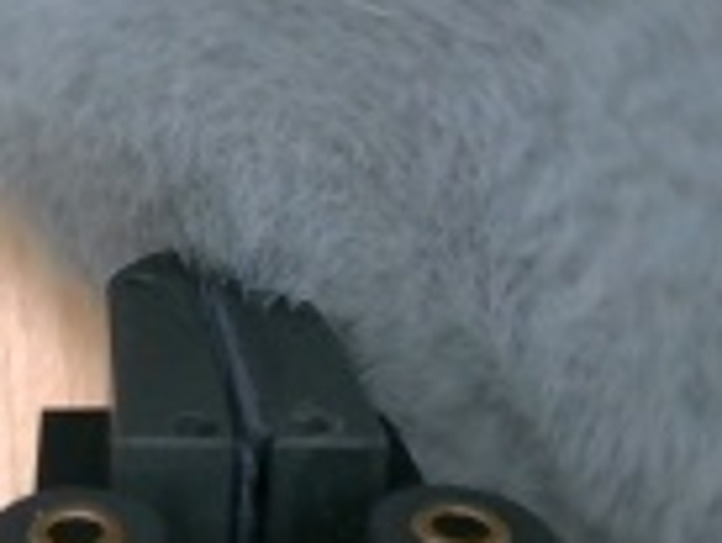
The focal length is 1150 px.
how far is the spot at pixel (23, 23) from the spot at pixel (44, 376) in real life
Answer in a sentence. The segment joining the spot at pixel (44, 376) and the spot at pixel (23, 23) has a length of 3.6 cm.
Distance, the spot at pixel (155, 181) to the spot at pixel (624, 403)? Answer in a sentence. The distance from the spot at pixel (155, 181) to the spot at pixel (624, 403) is 4.1 cm.
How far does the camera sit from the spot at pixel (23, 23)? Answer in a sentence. The camera is separated from the spot at pixel (23, 23) by 10.5 cm.
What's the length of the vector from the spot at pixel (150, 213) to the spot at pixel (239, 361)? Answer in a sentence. Measured point to point, the spot at pixel (150, 213) and the spot at pixel (239, 361) are 1.9 cm apart.
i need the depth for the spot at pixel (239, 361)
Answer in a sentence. From the lens, the spot at pixel (239, 361) is about 8.7 cm away.
